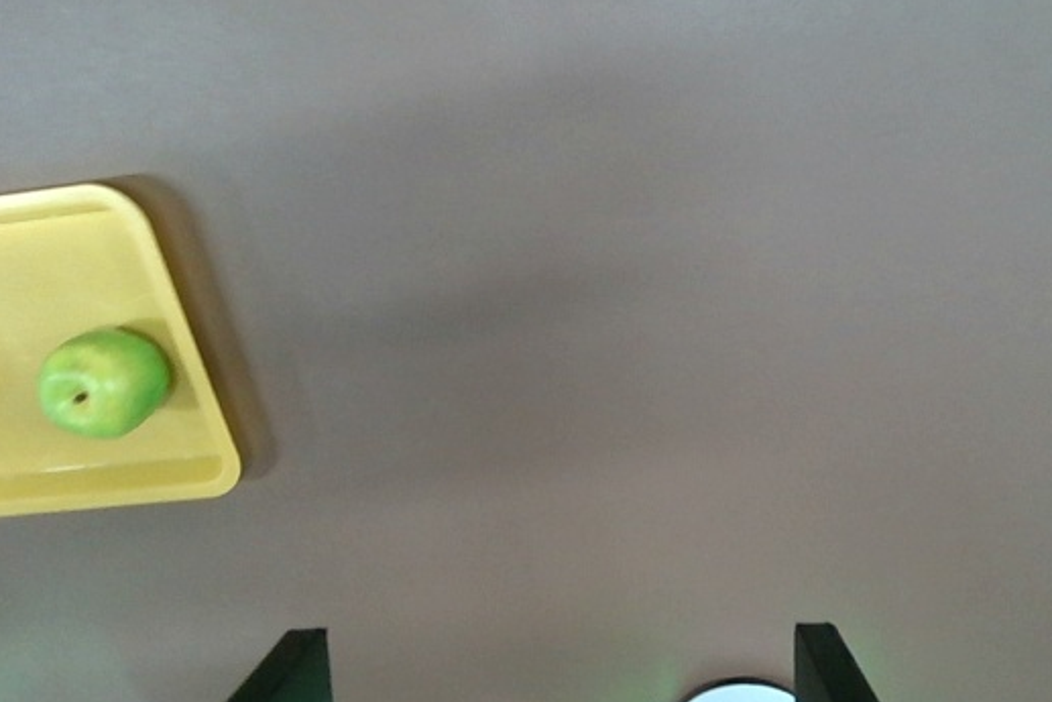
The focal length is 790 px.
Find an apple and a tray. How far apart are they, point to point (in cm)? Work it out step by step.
Apple: at (106, 381), depth ≈ 56.7 cm
Tray: at (43, 259), depth ≈ 59.5 cm
Difference across the image ≈ 11.4 cm
Depth difference = 59.5 − 56.7 = 2.8 cm
Straight-line distance = √(difference across the image² + depth difference²) = √(11.4² + 2.8²) = 11.7 cm
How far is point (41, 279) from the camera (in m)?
0.603
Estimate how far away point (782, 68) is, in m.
0.507
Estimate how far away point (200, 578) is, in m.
0.731
